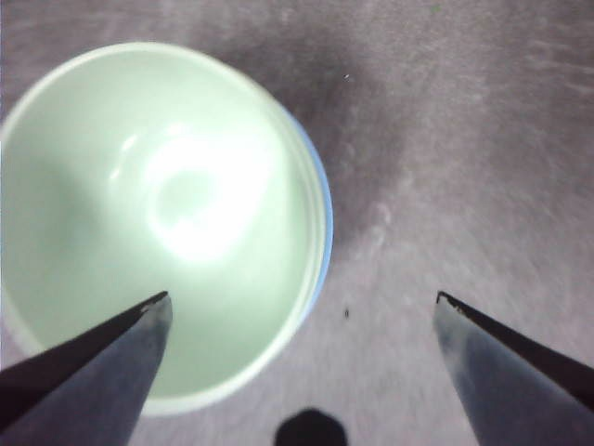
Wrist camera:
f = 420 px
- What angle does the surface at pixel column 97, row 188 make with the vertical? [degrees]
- 21°
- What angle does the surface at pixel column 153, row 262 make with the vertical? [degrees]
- 30°
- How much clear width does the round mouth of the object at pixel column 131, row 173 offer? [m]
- 0.130 metres
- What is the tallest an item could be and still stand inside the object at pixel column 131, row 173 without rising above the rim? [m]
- 0.069 metres
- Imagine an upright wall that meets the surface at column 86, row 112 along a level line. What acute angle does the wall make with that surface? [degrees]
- 21°
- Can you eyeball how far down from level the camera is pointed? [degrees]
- 77°
